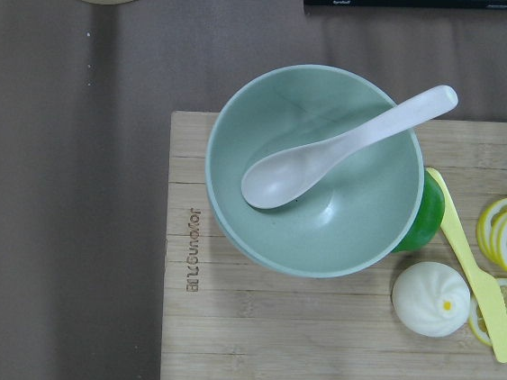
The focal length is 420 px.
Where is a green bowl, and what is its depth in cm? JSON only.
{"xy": [351, 219], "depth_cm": 29.7}
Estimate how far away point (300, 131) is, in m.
0.32
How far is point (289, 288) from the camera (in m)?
0.36
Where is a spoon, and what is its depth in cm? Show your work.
Location: (277, 178)
Edge pixels: (244, 195), (454, 91)
Span in the image = √((454 - 244)² + (195 - 91)²) = 234 px
Actual span ≈ 15.0 cm
Depth = focal length × actual span / span in the image = 420 × 15.0 / 234 = 26.9 cm
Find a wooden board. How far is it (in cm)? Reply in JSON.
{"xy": [249, 329], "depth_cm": 35.4}
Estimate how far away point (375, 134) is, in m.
0.27
